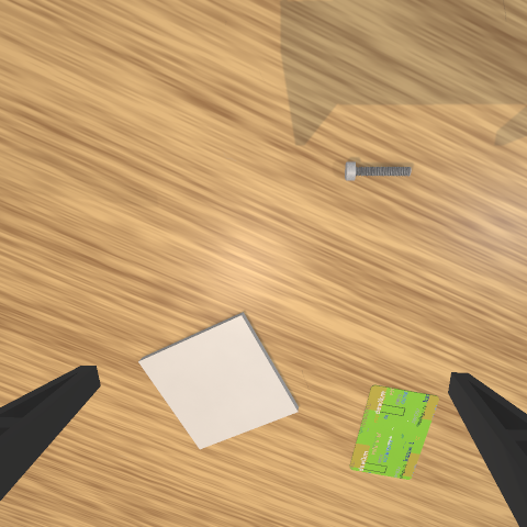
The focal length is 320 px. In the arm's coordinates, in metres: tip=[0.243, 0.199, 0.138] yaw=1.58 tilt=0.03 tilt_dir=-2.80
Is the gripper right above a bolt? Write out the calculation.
Bolt: pixel (373, 171)
Where the gripper would land: (300, 244)
Error right in the image ~ 0.046 m
Error up in the image ~ 0.049 m
Image right, in the arm's axes = (cos(yaw), sin(yaw)) = (cos(1.58), sin(1.58)) = (-0.009, 1.000)
Image up, in the arm's axes = (-sin(yaw), cos(yaw)) = (-1.000, -0.009)
Move = error right * image right + error up * image up = 0.046 * (-0.009, 1.000) + 0.049 * (-1.000, -0.009) = (-0.049, 0.046) m
Goal = tip + move = (0.243, 0.199) + (-0.049, 0.046) = (0.194, 0.245) m
Length of the move = sqrt((-0.049)**2 + 0.046**2) = 0.067 m
Lined up (within 0.02 m)? 0.067 >= 0.02, so no
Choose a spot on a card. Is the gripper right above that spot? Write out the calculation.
Card: pixel (393, 432)
Where the gripper would land: (300, 244)
Error right in the image ~ 0.077 m
Error up in the image ~ -0.156 m
Image right, in the arm's axes = (cos(yaw), sin(yaw)) = (cos(1.58), sin(1.58)) = (-0.009, 1.000)
Image up, in the arm's axes = (-sin(yaw), cos(yaw)) = (-1.000, -0.009)
Move = error right * image right + error up * image up = 0.077 * (-0.009, 1.000) + (-0.156) * (-1.000, -0.009) = (0.155, 0.078) m
Goal = tip + move = (0.243, 0.199) + (0.155, 0.078) = (0.398, 0.277) m
Length of the move = sqrt(0.155**2 + 0.078**2) = 0.174 m
Lined up (within 0.02 m)? 0.174 >= 0.02, so no
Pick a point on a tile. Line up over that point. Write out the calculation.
Tile: pixel (220, 382)
Where the gripper would land: (300, 244)
Error right in the image ~ -0.062 m
Error up in the image ~ -0.109 m
Image right, in the arm's axes = (cos(yaw), sin(yaw)) = (cos(1.58), sin(1.58)) = (-0.009, 1.000)
Image up, in the arm's axes = (-sin(yaw), cos(yaw)) = (-1.000, -0.009)
Move = error right * image right + error up * image up = -0.062 * (-0.009, 1.000) + (-0.109) * (-1.000, -0.009) = (0.110, -0.061) m
Goal = tip + move = (0.243, 0.199) + (0.110, -0.061) = (0.353, 0.138) m
Length of the move = sqrt(0.110**2 + (-0.061)**2) = 0.126 m
Lined up before the move (within 0.02 m)? 0.126 >= 0.02, so no
